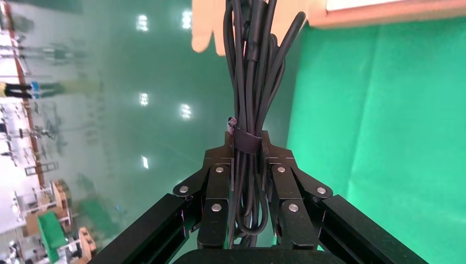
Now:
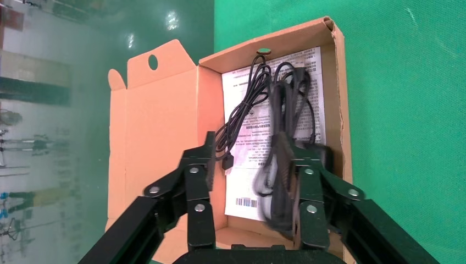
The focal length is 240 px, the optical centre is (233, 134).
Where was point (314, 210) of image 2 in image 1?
on the gripper
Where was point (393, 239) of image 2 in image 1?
on the gripper
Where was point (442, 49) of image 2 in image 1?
out of view
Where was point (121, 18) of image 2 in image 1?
out of view
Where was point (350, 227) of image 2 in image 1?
on the gripper
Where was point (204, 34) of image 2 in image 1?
out of view
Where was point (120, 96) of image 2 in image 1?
out of view
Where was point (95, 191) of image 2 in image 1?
[163, 34]
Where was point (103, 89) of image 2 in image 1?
out of view
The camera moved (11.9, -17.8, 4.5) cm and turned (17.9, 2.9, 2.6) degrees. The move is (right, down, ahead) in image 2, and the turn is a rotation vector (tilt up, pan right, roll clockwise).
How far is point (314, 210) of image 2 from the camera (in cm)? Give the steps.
Same point in image 1: it moves with the camera, so can't triangulate
Depth ≈ 9.4 cm
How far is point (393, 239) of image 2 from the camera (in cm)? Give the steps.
Same point in image 1: it moves with the camera, so can't triangulate
Depth ≈ 8.2 cm
